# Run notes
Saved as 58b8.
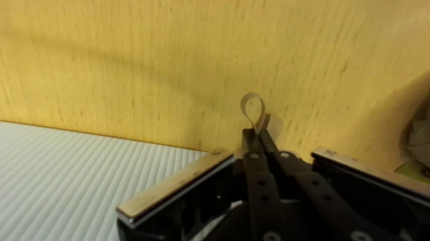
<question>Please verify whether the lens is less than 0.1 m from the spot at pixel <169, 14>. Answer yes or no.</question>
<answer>no</answer>
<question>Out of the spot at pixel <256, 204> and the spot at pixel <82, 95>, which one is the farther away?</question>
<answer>the spot at pixel <82, 95></answer>
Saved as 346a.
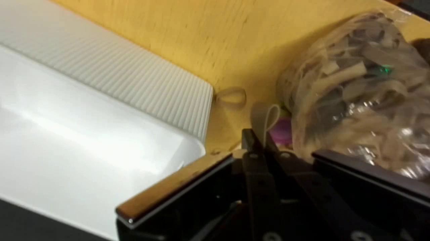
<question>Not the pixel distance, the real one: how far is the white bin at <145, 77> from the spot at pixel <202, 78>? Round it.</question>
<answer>~0.11 m</answer>
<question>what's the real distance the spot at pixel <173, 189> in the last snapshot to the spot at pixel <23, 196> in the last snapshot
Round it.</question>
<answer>~0.44 m</answer>
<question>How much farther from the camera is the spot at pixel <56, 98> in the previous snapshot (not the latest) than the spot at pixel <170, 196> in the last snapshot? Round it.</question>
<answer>0.13 m</answer>
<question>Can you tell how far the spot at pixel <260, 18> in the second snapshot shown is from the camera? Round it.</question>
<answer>~0.33 m</answer>
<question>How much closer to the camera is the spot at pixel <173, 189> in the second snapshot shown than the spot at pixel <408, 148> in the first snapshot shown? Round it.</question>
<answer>0.14 m</answer>
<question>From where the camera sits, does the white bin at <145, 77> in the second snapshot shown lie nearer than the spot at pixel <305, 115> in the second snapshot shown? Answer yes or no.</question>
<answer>no</answer>
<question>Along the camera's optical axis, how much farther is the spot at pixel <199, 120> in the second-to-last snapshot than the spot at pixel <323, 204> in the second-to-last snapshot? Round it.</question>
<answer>~0.15 m</answer>
